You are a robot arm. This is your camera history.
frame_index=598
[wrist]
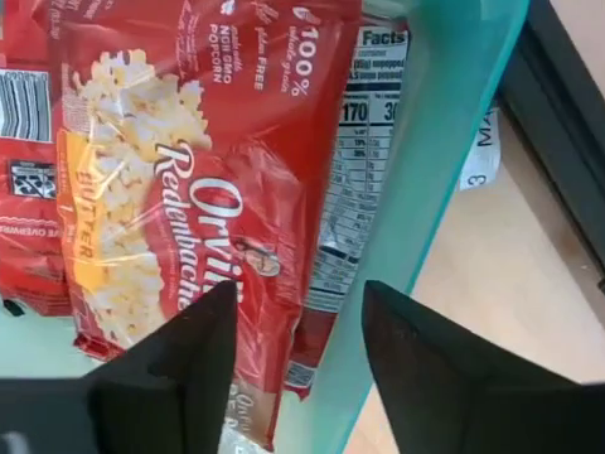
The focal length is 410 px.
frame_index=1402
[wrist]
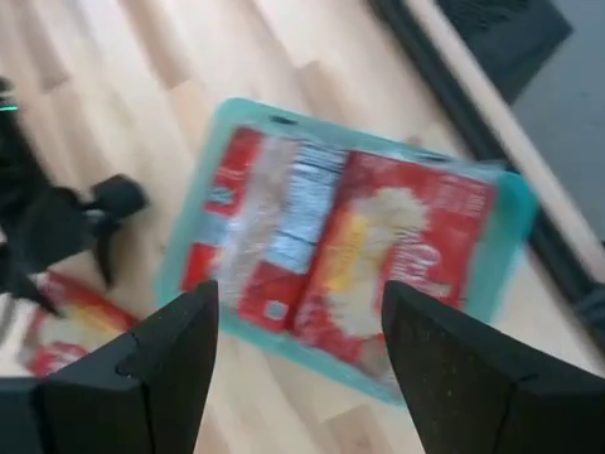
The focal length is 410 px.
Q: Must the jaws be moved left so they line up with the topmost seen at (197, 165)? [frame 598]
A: yes
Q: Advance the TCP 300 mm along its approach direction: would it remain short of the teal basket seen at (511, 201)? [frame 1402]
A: no
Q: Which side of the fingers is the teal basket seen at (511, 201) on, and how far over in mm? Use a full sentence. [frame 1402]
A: Seen from the wrist camera, the teal basket seen at (511, 201) is offset from the fingertips by 175 mm to the right.
